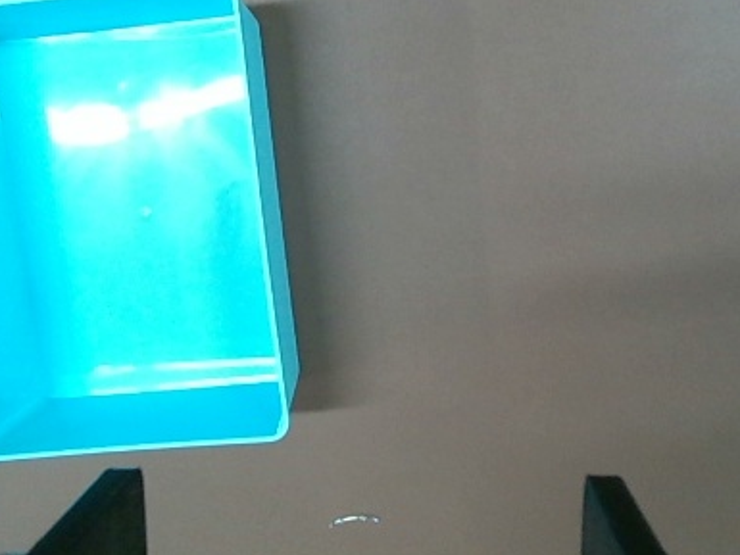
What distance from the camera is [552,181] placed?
58.2 centimetres

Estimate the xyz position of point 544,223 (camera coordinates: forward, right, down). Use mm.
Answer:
(589, 140, -43)

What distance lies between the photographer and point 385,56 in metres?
0.572

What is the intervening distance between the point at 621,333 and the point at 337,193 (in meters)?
0.258

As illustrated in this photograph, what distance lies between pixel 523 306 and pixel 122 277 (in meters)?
0.332

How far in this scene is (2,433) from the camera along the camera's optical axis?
1.937ft

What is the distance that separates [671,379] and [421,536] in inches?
9.92

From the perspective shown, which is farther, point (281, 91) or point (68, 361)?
point (68, 361)

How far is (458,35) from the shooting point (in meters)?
0.564

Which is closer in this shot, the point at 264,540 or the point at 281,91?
the point at 281,91

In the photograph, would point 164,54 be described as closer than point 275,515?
Yes

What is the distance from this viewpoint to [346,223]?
0.603 m

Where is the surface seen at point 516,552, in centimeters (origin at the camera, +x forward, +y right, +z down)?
(65.0, 12.7, 23.7)

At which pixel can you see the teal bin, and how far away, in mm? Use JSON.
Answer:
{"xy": [89, 214], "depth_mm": 619}

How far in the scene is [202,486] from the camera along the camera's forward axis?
662mm

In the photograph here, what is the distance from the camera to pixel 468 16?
56.0 cm

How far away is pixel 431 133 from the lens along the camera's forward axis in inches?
22.90

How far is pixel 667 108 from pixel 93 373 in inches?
20.43
